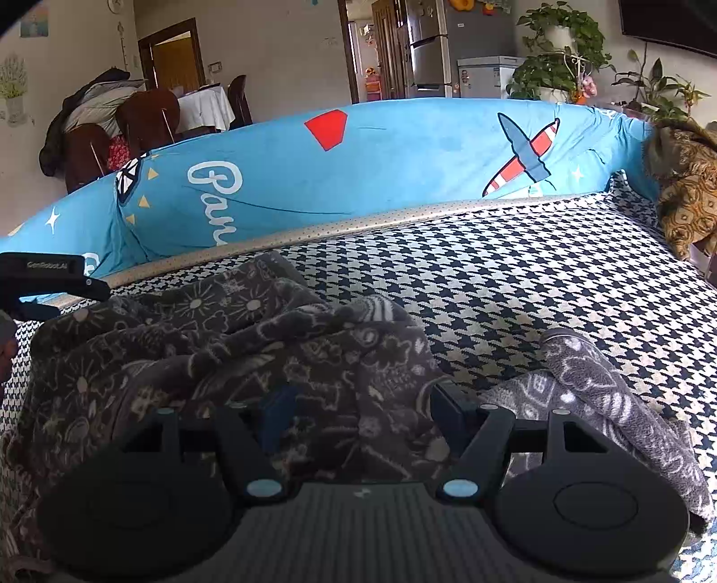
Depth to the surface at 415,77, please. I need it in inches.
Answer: About 83.9 inches.
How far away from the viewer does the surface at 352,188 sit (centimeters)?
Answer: About 44.2 centimeters.
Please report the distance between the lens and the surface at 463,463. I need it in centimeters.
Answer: About 6.4 centimeters.
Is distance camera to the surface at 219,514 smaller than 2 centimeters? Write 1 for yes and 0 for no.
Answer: 0
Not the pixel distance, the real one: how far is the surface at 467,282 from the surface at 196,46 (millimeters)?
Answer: About 4360 millimeters.
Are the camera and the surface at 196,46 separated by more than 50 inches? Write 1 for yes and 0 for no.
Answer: 1
